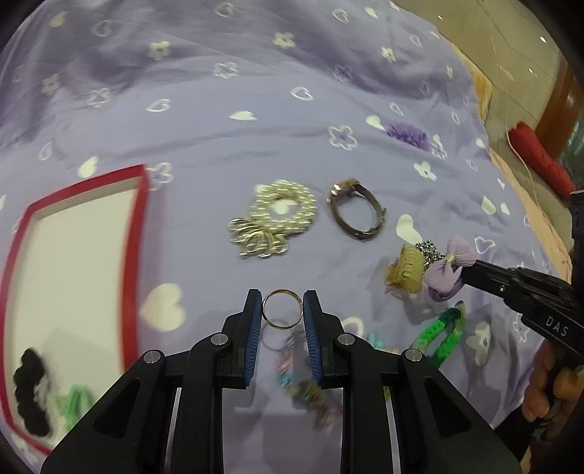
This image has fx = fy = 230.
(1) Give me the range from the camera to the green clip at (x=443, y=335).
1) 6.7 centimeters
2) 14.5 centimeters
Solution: 2) 14.5 centimeters
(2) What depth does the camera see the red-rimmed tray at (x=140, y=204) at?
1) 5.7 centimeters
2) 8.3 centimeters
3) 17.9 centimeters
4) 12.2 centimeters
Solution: 3) 17.9 centimeters
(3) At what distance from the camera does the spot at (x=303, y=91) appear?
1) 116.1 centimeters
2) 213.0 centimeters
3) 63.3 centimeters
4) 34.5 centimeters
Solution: 4) 34.5 centimeters
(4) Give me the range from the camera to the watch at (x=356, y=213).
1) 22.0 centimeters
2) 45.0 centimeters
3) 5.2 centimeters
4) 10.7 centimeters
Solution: 1) 22.0 centimeters
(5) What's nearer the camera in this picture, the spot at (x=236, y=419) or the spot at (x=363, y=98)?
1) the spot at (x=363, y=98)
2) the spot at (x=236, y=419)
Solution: 2) the spot at (x=236, y=419)
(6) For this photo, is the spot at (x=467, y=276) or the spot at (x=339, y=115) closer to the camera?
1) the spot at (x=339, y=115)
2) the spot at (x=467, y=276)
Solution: 2) the spot at (x=467, y=276)
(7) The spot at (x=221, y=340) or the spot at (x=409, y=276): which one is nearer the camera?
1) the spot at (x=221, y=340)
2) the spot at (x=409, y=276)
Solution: 1) the spot at (x=221, y=340)
